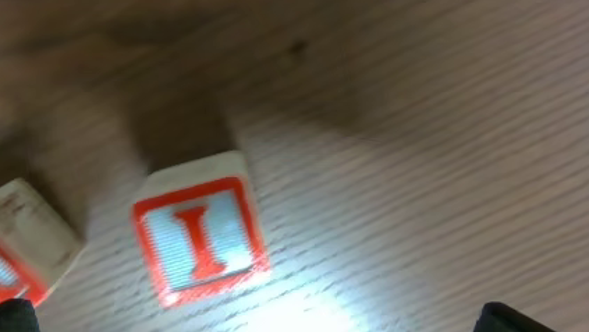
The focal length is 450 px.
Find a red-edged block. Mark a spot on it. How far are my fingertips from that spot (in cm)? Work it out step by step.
Where the fingertips would meet: at (246, 325), depth ≈ 9.5 cm
Red-edged block: at (197, 225), depth ≈ 11.1 cm
Ahead = object depth − fingertip depth = 11.1 − 9.5 = 1.6 cm
Right of the fingertips ≈ -1.2 cm
Down from the fingertips ≈ -1.9 cm
Straight-line distance = √(ahead² + right² + down²) = √(1.6² + (-1.2)² + (-1.9)²) = 2.8 cm
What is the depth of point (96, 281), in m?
0.145
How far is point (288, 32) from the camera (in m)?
0.133
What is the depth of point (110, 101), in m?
0.133
